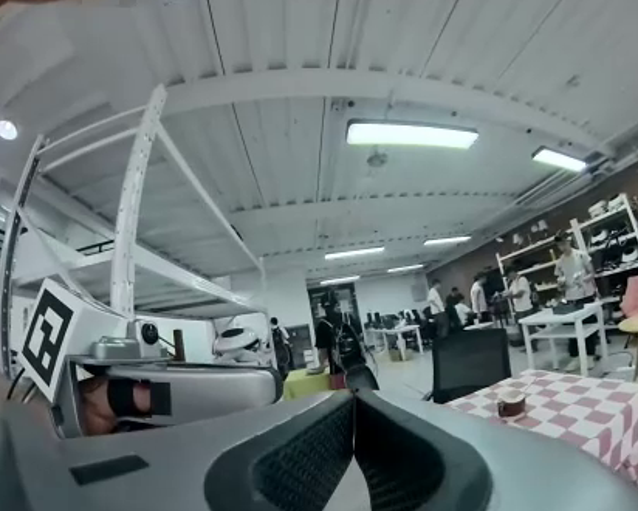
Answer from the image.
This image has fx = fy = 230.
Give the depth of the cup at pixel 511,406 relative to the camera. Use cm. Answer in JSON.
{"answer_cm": 50.4}
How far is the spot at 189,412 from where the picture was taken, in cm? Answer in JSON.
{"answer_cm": 11.4}
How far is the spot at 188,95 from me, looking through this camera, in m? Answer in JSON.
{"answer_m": 1.400}
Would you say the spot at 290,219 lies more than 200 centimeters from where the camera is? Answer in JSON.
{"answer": true}
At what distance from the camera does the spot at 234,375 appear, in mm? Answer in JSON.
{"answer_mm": 127}
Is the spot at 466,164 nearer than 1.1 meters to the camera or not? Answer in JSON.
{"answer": false}
